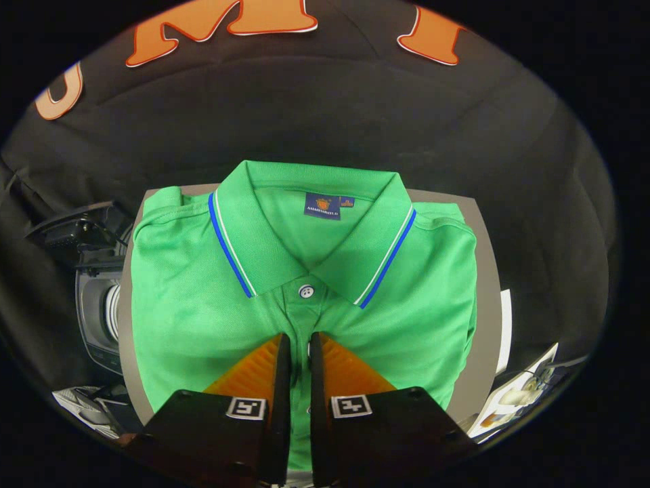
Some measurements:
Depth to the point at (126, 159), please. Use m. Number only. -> 0.382
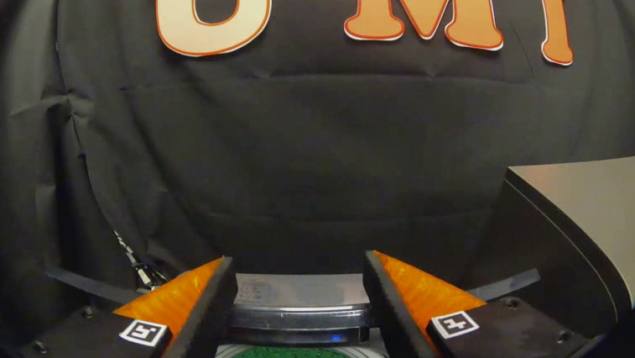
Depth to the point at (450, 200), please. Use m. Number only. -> 0.609
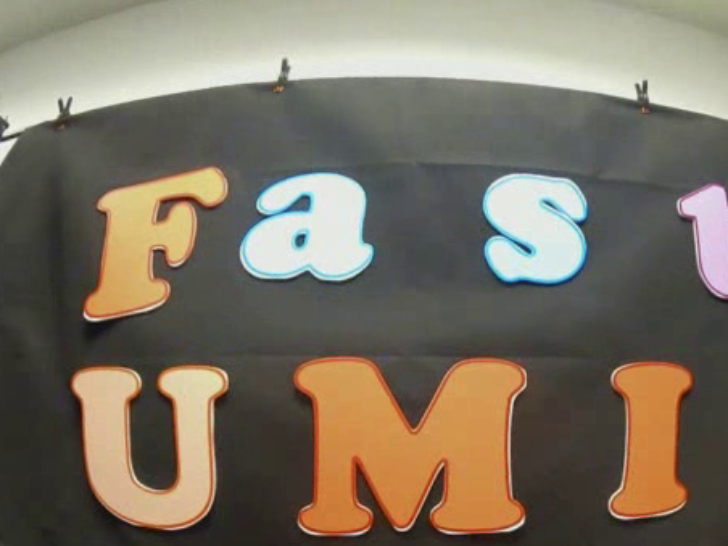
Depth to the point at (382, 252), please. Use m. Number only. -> 0.869
